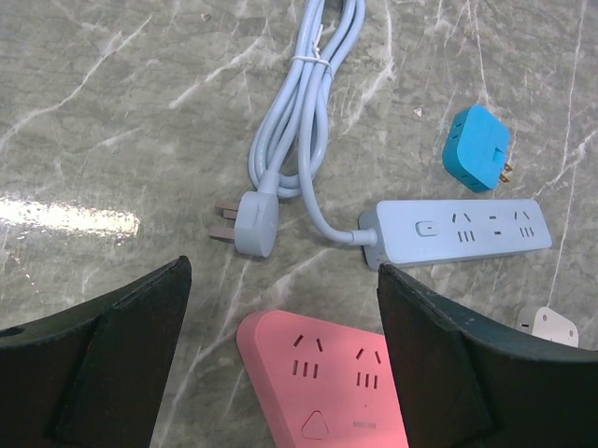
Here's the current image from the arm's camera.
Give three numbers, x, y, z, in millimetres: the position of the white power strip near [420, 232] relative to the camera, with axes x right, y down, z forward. [83, 4, 246]
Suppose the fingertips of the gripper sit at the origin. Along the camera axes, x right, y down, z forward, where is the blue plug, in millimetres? [156, -84, 154]
